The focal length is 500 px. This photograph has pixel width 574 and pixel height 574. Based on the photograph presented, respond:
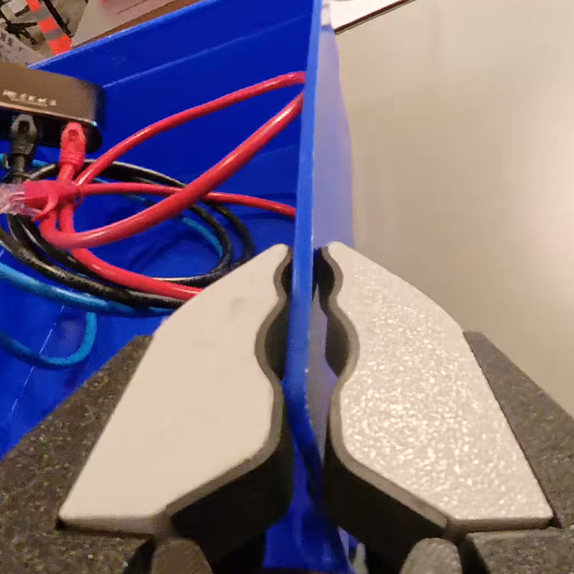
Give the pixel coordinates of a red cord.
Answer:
[191,195]

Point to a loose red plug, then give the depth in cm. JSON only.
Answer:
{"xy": [18, 198], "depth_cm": 20.2}

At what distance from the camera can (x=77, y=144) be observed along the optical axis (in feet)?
0.831

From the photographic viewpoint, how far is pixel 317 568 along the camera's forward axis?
119 millimetres

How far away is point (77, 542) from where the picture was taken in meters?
0.062

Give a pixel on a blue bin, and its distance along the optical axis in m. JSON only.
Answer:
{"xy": [309, 109], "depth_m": 0.166}

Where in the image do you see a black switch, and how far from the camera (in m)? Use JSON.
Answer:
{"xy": [24, 99], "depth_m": 0.265}

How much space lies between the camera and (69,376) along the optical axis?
0.273 metres

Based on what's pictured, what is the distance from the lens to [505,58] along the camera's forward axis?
337mm

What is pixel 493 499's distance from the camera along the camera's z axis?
0.211 feet

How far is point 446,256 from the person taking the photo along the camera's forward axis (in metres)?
0.236

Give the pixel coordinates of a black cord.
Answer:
(24, 141)
